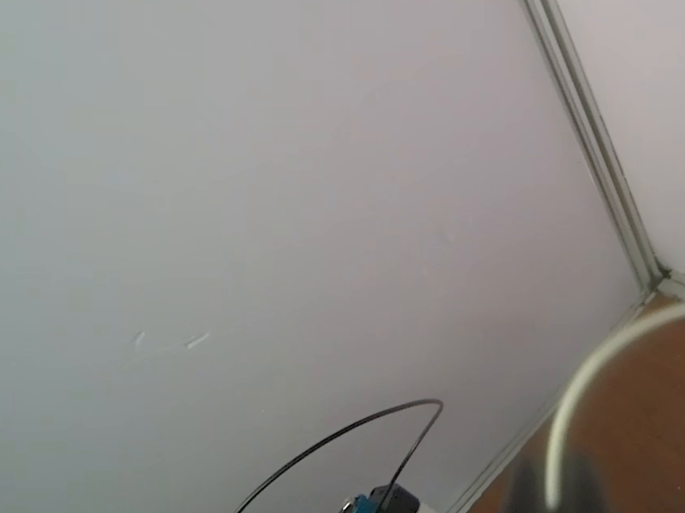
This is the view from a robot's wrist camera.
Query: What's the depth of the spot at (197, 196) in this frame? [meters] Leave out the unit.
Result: 0.520
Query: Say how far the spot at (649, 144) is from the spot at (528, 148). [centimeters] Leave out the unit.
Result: 14.2
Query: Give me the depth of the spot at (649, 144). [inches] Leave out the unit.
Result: 21.4
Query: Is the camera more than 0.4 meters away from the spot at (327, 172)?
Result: Yep
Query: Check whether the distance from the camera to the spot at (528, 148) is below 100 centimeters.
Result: Yep
